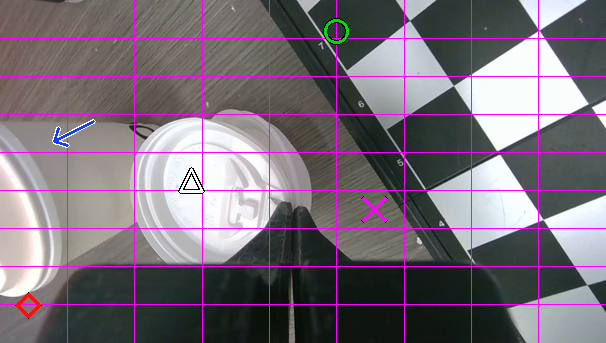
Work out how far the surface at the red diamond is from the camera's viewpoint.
Roughly 372 millimetres.
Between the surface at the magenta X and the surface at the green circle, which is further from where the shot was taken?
The surface at the magenta X.
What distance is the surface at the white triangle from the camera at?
Roughly 167 millimetres.
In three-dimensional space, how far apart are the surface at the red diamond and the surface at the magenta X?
Roughly 440 millimetres.
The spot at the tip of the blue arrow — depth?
Roughly 149 millimetres.
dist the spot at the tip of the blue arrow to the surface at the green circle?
Roughly 148 millimetres.
